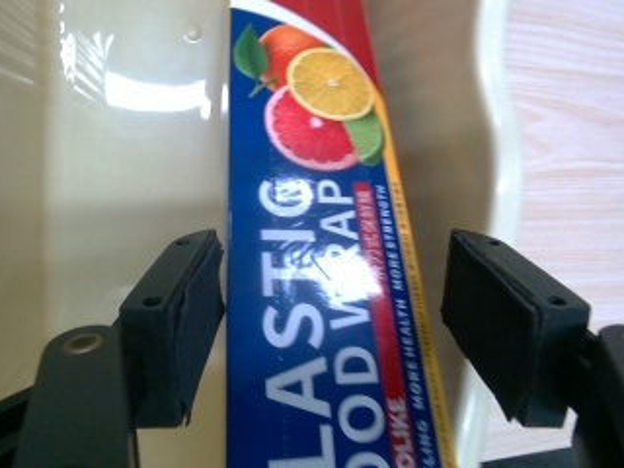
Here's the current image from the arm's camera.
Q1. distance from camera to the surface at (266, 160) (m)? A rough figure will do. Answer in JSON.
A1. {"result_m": 0.10}

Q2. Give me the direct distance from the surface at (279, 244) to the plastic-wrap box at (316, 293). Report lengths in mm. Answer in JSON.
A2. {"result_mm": 13}

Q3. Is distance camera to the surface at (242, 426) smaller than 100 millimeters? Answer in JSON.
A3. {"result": true}

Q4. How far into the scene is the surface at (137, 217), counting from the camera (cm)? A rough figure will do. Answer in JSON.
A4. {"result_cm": 23}

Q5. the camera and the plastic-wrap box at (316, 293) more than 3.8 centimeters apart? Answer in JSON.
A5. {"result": true}

